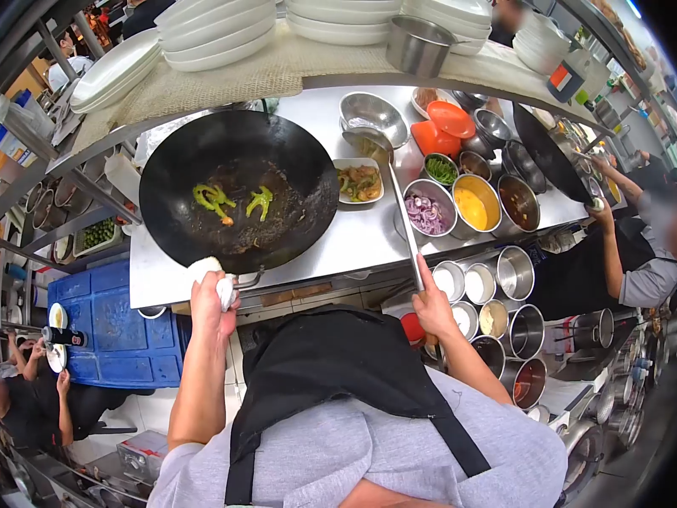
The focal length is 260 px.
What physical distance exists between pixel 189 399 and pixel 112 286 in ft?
3.376

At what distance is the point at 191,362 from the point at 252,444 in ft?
0.668

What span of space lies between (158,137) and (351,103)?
0.706 m

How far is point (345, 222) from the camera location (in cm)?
75.8

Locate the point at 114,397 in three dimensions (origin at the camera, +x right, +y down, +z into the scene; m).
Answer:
(-1.264, 0.826, 0.891)

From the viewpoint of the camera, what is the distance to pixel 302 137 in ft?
1.996

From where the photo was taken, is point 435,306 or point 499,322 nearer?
point 435,306

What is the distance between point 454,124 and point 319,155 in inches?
18.25

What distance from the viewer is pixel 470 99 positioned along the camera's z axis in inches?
33.67

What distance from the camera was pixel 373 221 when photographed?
0.767m

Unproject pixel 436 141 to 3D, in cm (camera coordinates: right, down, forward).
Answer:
(32.8, -37.0, 76.3)

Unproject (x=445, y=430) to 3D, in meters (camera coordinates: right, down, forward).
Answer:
(0.101, 0.160, 0.182)

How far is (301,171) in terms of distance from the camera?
2.029 feet

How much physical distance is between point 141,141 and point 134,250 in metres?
0.393

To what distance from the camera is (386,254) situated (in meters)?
0.790

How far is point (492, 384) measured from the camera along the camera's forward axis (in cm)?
36.5

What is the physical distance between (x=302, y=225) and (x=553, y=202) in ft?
3.428

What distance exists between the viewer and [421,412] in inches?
8.00

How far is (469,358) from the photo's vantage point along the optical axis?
407 millimetres
